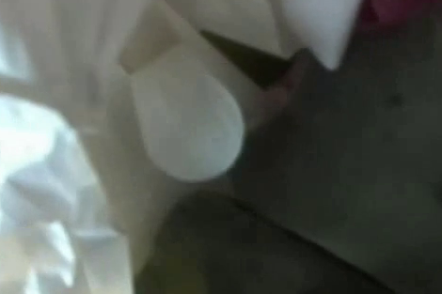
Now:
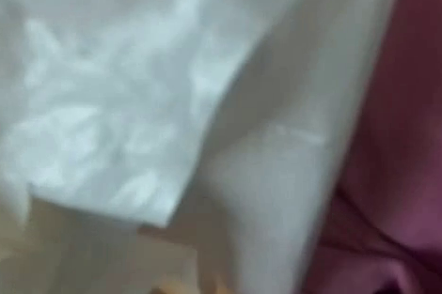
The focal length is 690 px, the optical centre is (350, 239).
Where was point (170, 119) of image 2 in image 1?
out of view
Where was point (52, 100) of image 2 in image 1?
out of view
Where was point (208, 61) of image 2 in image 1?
out of view
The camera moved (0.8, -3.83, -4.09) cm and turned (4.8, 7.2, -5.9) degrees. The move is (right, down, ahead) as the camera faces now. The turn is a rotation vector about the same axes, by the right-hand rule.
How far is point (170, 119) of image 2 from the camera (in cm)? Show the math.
Same point in image 1: out of view, so can't triangulate
Estimated depth ≈ 11.9 cm
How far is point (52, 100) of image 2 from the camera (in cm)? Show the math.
Same point in image 1: out of view, so can't triangulate
Estimated depth ≈ 12.0 cm
